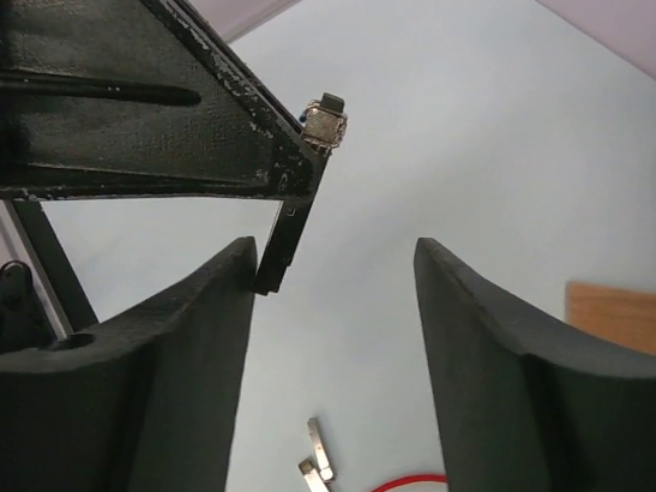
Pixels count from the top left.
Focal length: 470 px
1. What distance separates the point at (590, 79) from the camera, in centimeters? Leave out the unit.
53.3
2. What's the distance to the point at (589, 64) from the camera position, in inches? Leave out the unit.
21.3
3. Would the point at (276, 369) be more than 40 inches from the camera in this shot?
no
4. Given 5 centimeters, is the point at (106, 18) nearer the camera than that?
no
